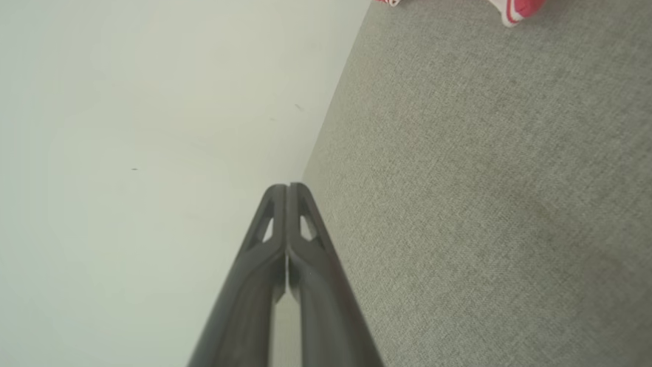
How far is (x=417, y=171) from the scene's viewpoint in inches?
9.85

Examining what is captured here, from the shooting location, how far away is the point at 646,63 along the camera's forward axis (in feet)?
0.443

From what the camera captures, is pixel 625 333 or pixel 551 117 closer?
pixel 625 333

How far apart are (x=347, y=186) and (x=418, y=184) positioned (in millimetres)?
115

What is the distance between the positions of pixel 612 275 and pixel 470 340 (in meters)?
0.070

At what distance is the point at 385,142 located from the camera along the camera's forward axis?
301mm

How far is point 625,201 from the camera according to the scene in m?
0.132

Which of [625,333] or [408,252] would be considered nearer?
[625,333]

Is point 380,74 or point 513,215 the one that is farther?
point 380,74

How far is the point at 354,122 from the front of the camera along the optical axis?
376 millimetres

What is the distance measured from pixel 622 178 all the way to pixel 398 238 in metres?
0.134

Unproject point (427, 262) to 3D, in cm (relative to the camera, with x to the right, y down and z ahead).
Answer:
(5.9, 4.6, 21.5)

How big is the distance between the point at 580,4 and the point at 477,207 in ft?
0.336

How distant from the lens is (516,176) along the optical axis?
0.175 m

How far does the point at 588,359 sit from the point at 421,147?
0.153m

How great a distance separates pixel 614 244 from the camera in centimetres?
13.2

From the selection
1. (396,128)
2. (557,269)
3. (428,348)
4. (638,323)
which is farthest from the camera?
(396,128)

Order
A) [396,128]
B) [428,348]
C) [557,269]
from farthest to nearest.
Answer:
[396,128]
[428,348]
[557,269]

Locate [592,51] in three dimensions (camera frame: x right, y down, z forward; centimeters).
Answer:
(11.1, -5.5, 15.5)

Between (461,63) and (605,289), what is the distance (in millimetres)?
152

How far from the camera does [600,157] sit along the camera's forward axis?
5.62 inches

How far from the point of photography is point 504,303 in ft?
0.539

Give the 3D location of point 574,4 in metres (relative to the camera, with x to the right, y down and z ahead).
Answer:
(0.112, -0.081, 0.167)
